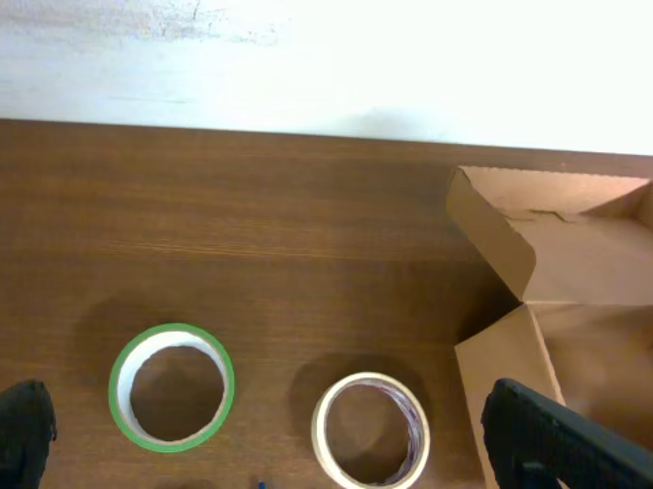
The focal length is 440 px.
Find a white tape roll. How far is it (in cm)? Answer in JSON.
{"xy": [415, 455], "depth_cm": 34.2}
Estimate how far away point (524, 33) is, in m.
0.378
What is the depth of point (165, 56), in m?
0.393
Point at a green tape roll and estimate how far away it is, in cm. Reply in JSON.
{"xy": [170, 334], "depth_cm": 33.5}
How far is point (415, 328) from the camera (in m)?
0.408
